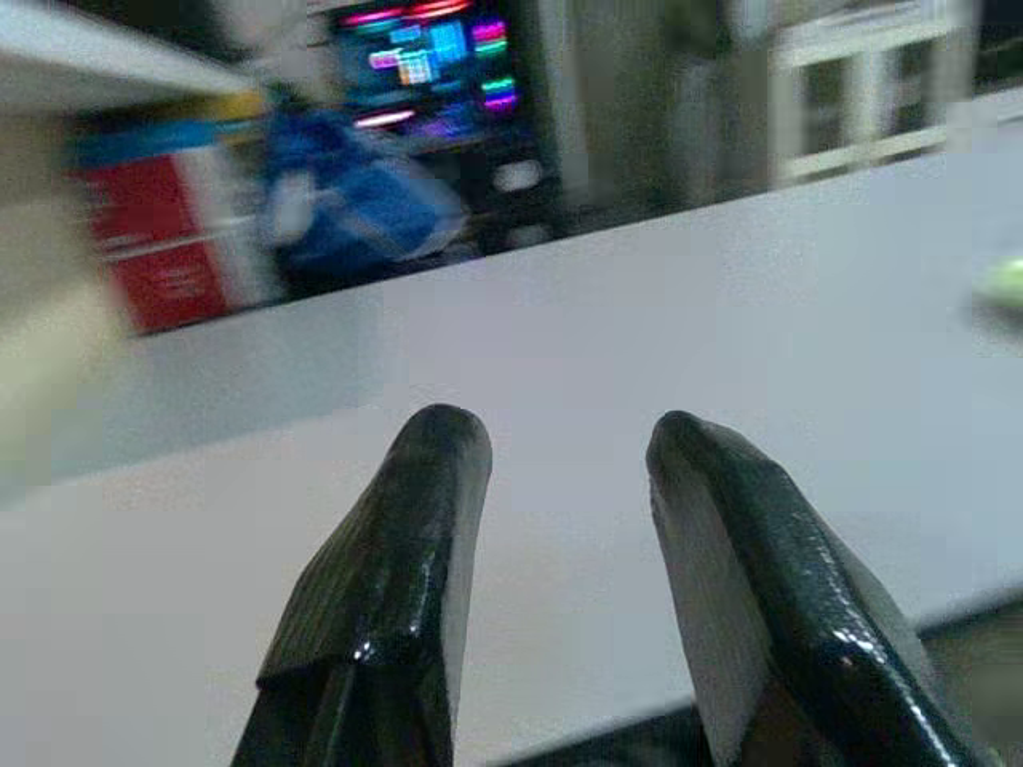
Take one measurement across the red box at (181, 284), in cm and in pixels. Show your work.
Physical span ≈ 12.0 cm
Opposite edges: (125, 298), (218, 275)
Span in the image = √((218 − 125)² + (298 − 275)²) = 96 px
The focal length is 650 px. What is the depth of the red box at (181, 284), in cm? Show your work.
Depth = focal length × physical span ÷ span in the image = 650 × 12.0 ÷ 96 = 81.2 cm
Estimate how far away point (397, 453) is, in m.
0.084
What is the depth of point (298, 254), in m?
0.874
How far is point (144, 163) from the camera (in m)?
0.785
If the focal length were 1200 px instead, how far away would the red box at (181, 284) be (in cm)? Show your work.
Depth = focal length × physical span ÷ span in the image = 1200 × 12.0 ÷ 96 = 150.0 cm
